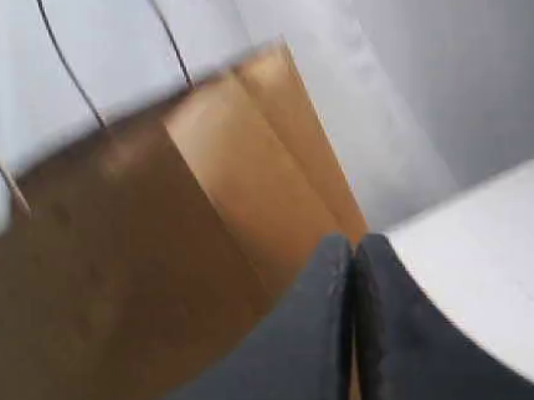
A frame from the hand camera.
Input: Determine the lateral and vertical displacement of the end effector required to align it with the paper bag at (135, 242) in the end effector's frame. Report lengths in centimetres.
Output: Left by 10.1 centimeters; down by 7.6 centimeters.
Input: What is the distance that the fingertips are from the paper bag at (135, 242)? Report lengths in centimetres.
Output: Roughly 20.7 centimeters.
